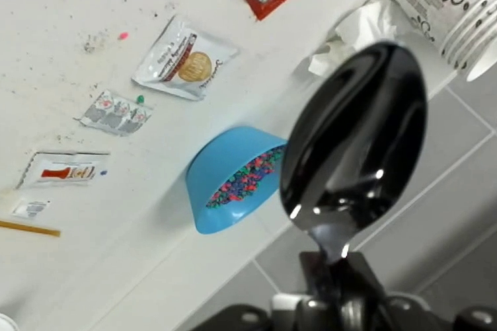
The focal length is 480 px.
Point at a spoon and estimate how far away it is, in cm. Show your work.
Pixel: (359, 128)
Edges: (290, 219), (421, 74)
Apparent span = √((421 - 290)² + (219 - 74)²) = 195 px
Real span ≈ 6.0 cm
Distance from the camera = focal length × real span / apparent span = 480 × 6.0 / 195 = 14.8 cm
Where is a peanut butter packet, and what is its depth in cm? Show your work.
Pixel: (189, 53)
Edges: (167, 92), (205, 33)
Apparent span = √((205 - 167)² + (92 - 33)²) = 70 px
Real span ≈ 6.5 cm
Distance from the camera = focal length × real span / apparent span = 480 × 6.5 / 70 = 44.6 cm
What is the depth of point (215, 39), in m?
0.451
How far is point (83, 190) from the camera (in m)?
0.513
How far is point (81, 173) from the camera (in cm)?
48.3
